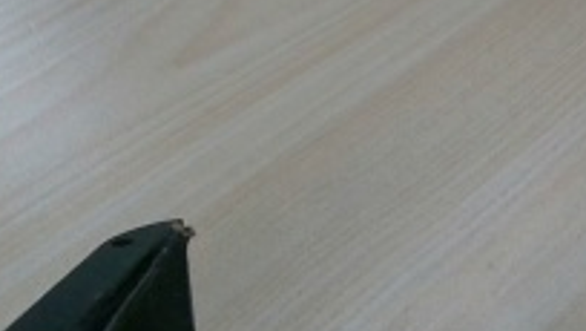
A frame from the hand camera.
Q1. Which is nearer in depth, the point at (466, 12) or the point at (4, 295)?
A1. the point at (4, 295)

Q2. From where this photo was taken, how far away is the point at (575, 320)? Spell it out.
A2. thirteen centimetres

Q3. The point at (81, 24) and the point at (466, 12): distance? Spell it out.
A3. thirteen centimetres

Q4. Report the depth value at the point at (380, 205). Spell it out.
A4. sixteen centimetres

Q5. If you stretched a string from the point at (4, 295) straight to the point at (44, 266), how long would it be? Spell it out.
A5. one centimetre

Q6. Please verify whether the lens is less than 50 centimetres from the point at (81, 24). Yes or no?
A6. yes

